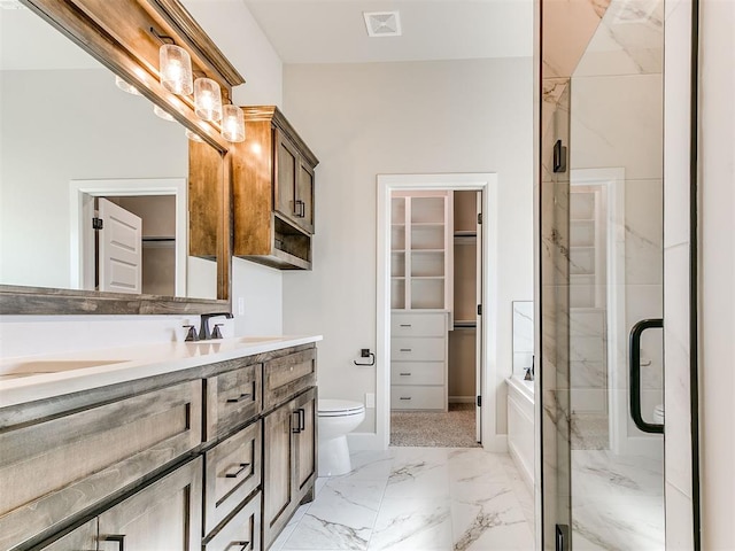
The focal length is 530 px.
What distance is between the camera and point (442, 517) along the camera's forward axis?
8.69 feet

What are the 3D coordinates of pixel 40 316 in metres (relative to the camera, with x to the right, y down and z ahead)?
(-0.93, 0.12, 1.50)

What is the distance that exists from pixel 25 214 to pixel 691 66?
5.11 feet

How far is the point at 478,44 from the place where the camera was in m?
3.72

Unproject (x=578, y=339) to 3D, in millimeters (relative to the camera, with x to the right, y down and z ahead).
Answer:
(600, 181, 1511)

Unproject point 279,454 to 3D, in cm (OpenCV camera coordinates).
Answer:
(-38, 77, 228)

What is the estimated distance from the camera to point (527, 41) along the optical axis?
3674 mm

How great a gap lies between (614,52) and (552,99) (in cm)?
42

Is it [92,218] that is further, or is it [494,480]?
[494,480]

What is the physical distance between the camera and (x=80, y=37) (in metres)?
1.64

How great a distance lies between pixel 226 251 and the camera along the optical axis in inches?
108

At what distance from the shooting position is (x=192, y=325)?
246cm

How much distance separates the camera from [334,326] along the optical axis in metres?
4.01

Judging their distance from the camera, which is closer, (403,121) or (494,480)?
(494,480)

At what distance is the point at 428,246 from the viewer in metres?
5.58

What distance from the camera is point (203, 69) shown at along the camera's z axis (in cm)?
250

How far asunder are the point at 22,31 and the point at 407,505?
259cm

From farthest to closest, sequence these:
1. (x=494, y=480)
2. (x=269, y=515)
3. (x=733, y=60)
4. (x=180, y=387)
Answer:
(x=494, y=480)
(x=269, y=515)
(x=180, y=387)
(x=733, y=60)

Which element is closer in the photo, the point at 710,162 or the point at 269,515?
the point at 710,162

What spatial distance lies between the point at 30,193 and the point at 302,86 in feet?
9.44

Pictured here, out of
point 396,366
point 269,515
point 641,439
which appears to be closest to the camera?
point 641,439

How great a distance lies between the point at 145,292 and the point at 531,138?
9.76 feet

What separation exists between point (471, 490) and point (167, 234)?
85.1 inches
